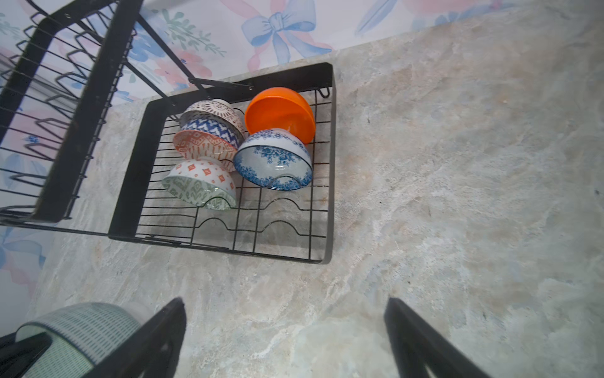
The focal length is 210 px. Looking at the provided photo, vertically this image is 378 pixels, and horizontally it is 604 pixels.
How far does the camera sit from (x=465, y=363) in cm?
6.4

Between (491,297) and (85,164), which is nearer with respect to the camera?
(85,164)

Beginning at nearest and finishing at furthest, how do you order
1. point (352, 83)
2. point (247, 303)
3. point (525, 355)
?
1. point (525, 355)
2. point (247, 303)
3. point (352, 83)

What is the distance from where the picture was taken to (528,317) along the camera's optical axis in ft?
0.772

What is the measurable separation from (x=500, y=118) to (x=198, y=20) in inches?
20.59

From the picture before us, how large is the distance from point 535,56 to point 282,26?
15.44 inches

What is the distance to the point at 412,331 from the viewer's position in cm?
8.1

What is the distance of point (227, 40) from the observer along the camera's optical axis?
43.5cm

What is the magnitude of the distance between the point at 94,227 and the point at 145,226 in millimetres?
177

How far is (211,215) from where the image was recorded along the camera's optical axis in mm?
416

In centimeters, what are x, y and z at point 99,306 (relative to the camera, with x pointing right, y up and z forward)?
(-15.2, -8.8, 17.0)

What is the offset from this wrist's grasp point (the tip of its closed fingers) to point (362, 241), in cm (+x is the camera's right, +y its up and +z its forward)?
(10.9, -2.1, 21.7)

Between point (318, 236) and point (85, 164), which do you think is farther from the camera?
point (318, 236)

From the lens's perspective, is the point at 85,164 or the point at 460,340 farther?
the point at 460,340

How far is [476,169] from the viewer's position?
11.41 inches

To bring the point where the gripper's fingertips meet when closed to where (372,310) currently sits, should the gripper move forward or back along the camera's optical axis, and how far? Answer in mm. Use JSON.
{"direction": "forward", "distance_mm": 190}

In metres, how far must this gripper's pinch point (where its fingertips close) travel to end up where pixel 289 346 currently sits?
0.265

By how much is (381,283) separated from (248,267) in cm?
20.8

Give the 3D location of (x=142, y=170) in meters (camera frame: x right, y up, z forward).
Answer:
(-0.317, 0.037, 0.460)

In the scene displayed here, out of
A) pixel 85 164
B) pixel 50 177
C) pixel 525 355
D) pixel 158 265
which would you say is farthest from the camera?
pixel 158 265

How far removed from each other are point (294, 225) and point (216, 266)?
6.21 inches

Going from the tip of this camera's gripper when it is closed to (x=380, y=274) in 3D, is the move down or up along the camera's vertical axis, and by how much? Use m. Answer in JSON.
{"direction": "down", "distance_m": 0.059}

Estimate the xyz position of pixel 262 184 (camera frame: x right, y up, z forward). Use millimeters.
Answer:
(-46, 7, 370)

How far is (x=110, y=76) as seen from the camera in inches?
8.37

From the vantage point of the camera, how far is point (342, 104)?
38.8cm

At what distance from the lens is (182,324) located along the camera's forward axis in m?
0.084

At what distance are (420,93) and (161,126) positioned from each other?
542 millimetres
